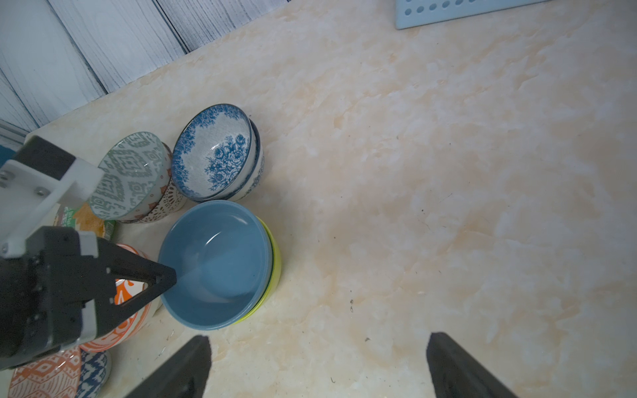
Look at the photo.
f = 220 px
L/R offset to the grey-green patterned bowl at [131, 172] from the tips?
left by 10.4 in
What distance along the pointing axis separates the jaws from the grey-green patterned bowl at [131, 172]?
9.4 in
